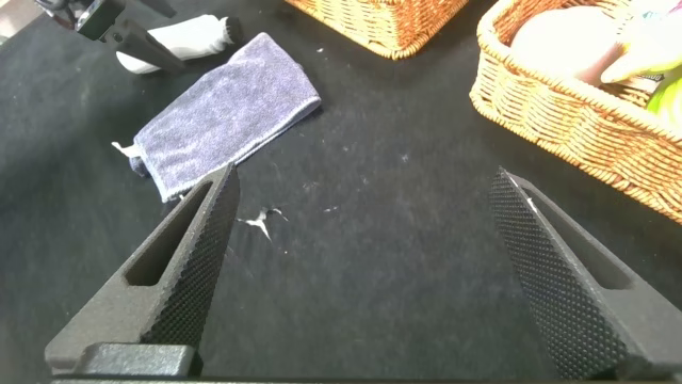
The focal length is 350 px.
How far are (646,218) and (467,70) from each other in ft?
0.561

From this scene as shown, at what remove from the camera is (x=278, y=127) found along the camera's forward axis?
0.324 metres

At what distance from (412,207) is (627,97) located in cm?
17.2

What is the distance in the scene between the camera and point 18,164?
1.335 ft

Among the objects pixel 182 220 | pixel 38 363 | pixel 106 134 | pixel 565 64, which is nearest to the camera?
pixel 182 220

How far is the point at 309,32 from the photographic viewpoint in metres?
0.374

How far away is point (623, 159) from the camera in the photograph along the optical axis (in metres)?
0.212

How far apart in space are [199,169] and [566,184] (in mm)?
298

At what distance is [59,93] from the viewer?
44.7 cm

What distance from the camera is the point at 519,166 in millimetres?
255

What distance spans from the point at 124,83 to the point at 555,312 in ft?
1.610

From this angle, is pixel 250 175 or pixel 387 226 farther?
pixel 250 175

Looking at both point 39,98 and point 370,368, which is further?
point 39,98

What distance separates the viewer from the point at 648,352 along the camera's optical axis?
61 mm

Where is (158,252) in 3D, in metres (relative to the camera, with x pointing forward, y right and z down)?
(0.090, -0.047, 0.015)

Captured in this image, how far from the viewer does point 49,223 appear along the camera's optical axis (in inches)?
13.89

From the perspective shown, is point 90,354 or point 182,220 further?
point 182,220

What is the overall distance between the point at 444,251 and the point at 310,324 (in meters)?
0.109

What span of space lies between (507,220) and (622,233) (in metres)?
0.172

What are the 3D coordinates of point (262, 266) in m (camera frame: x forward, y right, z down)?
(0.277, -0.061, 0.056)

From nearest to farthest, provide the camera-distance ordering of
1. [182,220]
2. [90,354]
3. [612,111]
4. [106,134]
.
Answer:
[90,354] < [182,220] < [612,111] < [106,134]

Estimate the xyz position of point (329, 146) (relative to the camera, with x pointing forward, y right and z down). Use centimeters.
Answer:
(30.7, -0.8, -4.3)

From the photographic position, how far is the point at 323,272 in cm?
26.2
